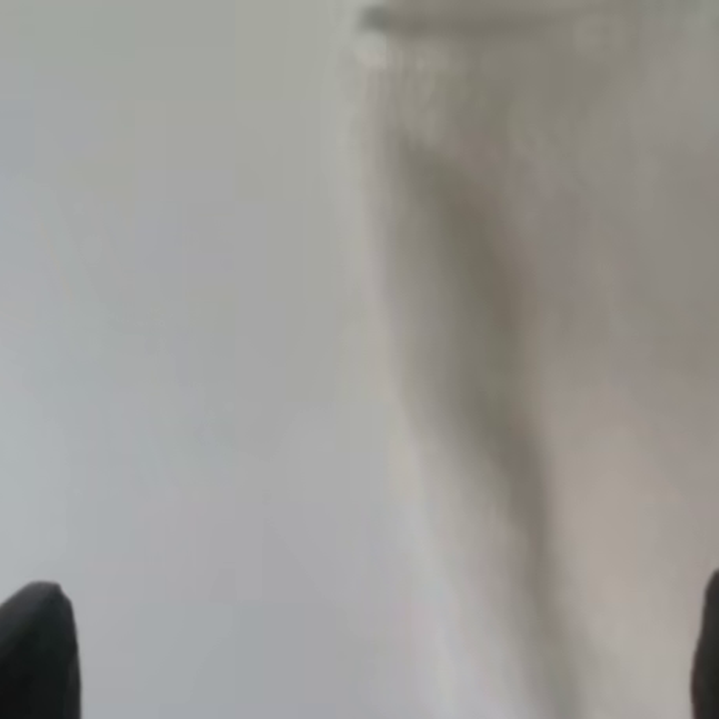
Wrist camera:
1. How far is the point at (x=587, y=394) in front of your fingers, counting only the direction they point (centimeters)? No need to be exact.
7
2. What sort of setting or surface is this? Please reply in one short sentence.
The setting is unclear, with just a plain, pale grey surface on the left.
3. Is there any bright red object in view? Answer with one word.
No
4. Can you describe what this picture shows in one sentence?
It is a very blurry close-up of a pale grey area beside a beige-grey, shadowed area that may be fabric, with dark gripper tips at the two lower corners.
5. Does the end effector need a leftward or rightward shift to align with the point at (x=587, y=394)?
right
